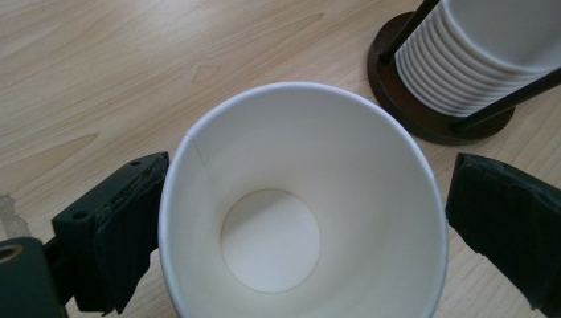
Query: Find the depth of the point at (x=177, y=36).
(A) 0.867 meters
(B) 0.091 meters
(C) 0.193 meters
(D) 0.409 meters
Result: C
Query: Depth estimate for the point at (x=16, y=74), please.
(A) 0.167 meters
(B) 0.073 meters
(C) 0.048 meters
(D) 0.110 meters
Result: A
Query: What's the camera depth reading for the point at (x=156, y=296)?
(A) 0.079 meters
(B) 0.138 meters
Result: B
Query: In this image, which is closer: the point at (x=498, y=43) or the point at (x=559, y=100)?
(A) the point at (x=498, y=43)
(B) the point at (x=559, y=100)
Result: A
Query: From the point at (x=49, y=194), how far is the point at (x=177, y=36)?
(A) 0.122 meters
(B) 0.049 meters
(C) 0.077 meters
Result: A
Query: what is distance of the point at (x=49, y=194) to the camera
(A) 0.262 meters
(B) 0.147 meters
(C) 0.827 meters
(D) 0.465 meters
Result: B
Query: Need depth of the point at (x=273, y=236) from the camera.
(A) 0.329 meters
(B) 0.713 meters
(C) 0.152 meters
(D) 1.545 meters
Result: C
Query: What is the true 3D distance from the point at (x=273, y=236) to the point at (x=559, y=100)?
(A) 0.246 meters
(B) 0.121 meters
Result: A
